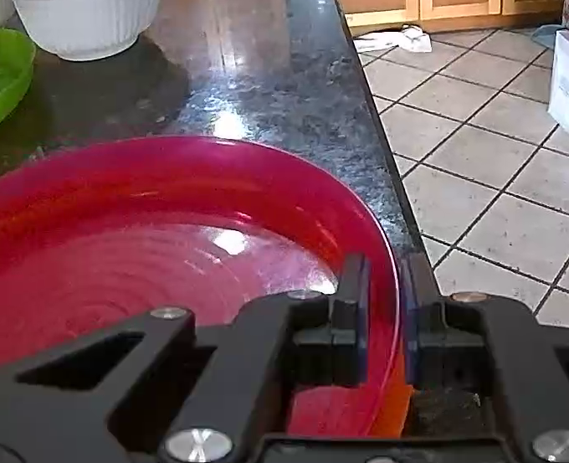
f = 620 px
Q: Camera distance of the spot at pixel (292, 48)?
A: 0.395 m.
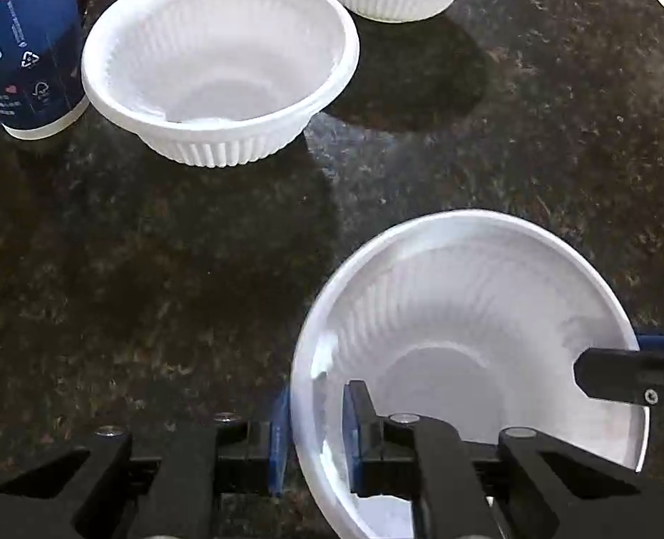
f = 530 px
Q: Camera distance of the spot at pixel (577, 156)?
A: 0.302 m.
